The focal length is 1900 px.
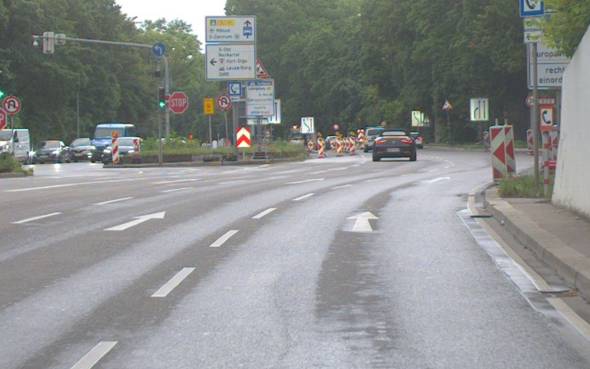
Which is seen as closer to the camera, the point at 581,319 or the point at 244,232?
the point at 581,319

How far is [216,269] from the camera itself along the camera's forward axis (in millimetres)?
18494

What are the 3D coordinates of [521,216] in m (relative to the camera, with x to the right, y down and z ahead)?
(3.09, 0.43, 25.88)

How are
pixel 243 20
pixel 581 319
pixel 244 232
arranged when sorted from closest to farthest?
pixel 581 319 < pixel 244 232 < pixel 243 20

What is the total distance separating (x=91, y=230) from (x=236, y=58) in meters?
55.0

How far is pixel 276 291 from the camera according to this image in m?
16.1

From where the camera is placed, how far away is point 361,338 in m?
12.7

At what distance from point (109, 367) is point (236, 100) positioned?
61.1m

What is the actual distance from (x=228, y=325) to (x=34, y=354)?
1.93 metres

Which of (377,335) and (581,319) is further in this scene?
(581,319)

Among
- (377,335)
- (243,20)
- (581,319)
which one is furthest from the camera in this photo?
(243,20)

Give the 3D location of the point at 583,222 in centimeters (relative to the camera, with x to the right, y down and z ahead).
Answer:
(355, 47, 2335)

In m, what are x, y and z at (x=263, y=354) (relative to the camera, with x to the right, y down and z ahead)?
(-0.20, 1.06, 11.95)

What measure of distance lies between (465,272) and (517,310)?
10.7ft

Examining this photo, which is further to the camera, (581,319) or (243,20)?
(243,20)

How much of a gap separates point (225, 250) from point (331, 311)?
6.57m

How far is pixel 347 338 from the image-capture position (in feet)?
42.2

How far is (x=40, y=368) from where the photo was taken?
11352mm

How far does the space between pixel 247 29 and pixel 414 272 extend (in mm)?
61219

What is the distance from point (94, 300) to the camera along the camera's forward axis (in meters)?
15.3

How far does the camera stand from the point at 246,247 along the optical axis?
21144 millimetres

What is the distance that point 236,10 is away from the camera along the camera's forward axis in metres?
78.7

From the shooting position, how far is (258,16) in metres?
78.8
